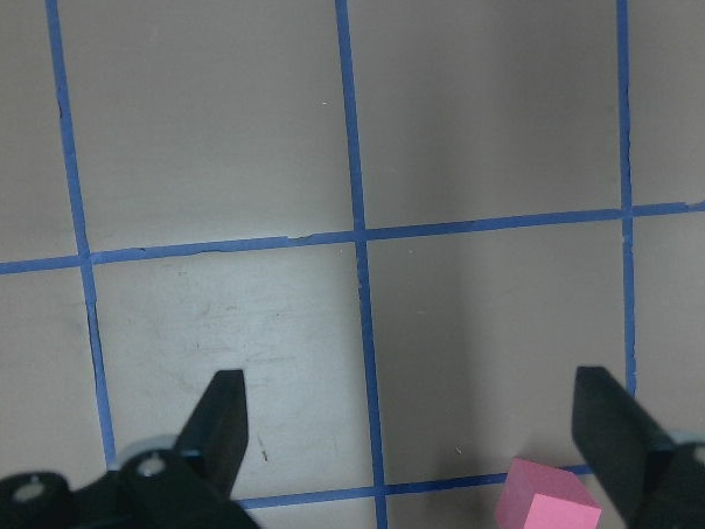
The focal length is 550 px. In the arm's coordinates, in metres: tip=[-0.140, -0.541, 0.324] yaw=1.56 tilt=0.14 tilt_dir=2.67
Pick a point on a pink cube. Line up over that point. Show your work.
Pink cube: pixel (543, 496)
Going straight down, the gripper lands at: (370, 260)
Error right in the picture ≈ 0.137 m
Error up in the picture ≈ -0.191 m
Picture right, in the arm's axes = (cos(yaw), sin(yaw)) = (cos(1.56), sin(1.56)) = (0.011, 1.000)
Picture up, in the arm's axes = (-sin(yaw), cos(yaw)) = (-1.000, 0.011)
Move = error right × picture right + error up × picture up = 0.137 × (0.011, 1.000) + (-0.191) × (-1.000, 0.011) = (0.193, 0.135) m
New position = tip + move = (-0.140, -0.541) + (0.193, 0.135) = (0.053, -0.406) m
Distance to move = √(0.193² + 0.135²) = 0.236 m
Lined up to begin with (within 0.02 m)? 0.236 ≥ 0.02, so no
